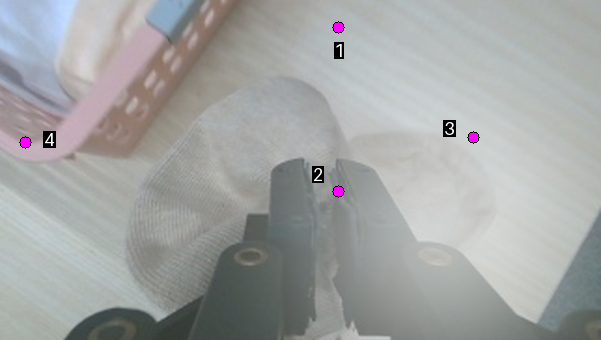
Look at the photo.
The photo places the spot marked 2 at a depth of 9.7 centimeters.
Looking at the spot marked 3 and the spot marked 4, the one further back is the spot marked 3.
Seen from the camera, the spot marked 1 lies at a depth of 23.5 centimeters.
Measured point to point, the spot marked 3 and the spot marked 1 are 10.0 centimeters apart.
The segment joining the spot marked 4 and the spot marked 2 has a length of 11.5 centimeters.
